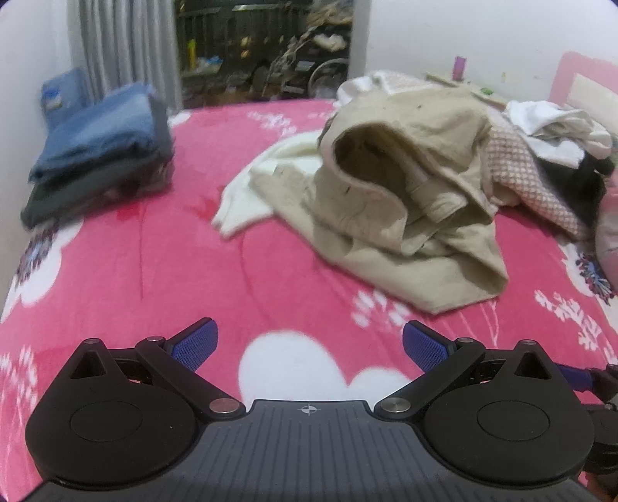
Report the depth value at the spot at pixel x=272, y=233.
0.359 m
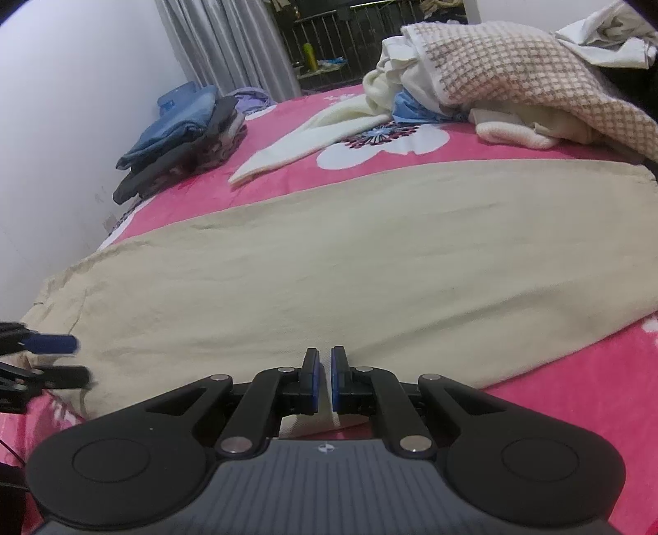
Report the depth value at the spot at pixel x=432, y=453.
0.053 m
